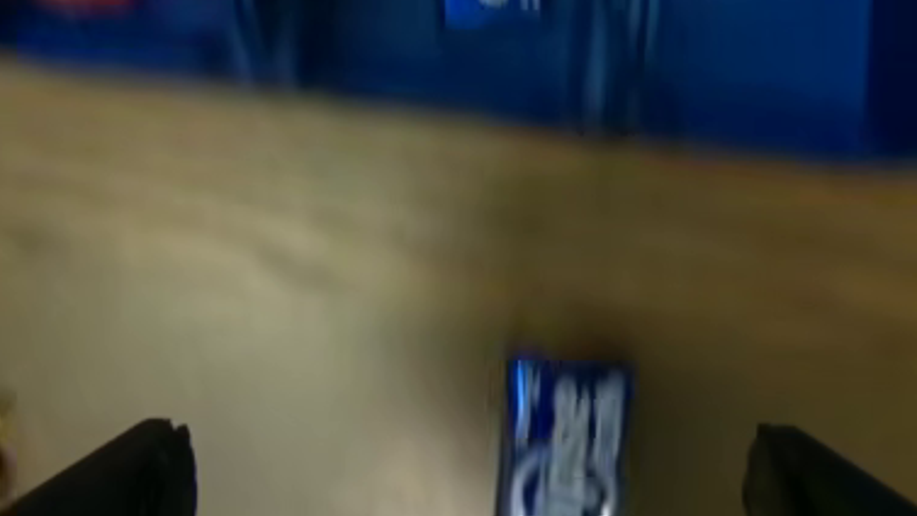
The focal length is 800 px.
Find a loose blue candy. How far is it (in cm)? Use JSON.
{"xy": [563, 478], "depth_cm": 22.9}
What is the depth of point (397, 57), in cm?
25.8
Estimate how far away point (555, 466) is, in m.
0.230
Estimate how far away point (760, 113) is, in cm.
25.6
